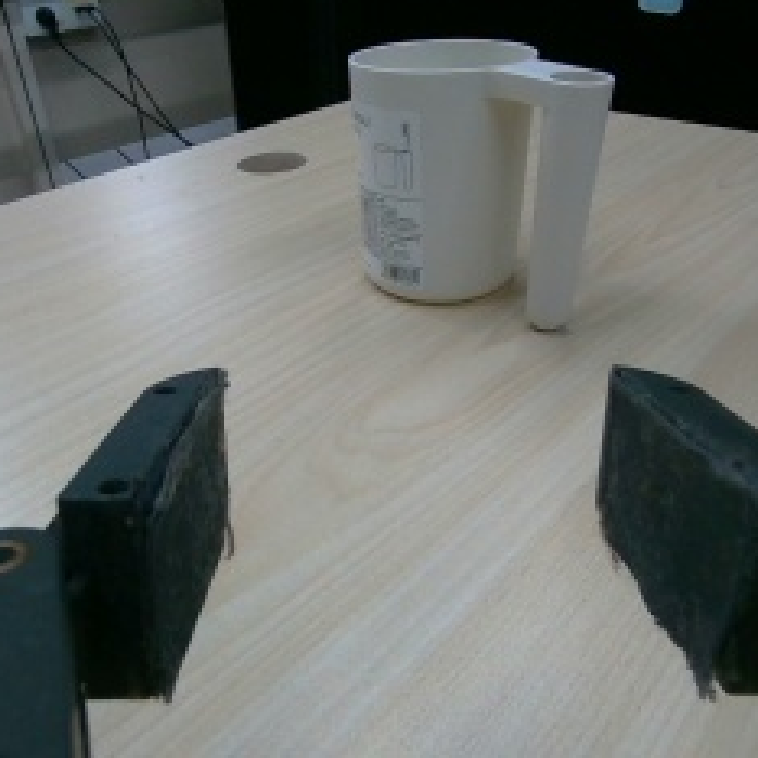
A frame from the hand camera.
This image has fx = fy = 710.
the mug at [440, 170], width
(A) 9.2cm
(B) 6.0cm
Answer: A
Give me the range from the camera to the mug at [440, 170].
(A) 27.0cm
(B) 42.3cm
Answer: A
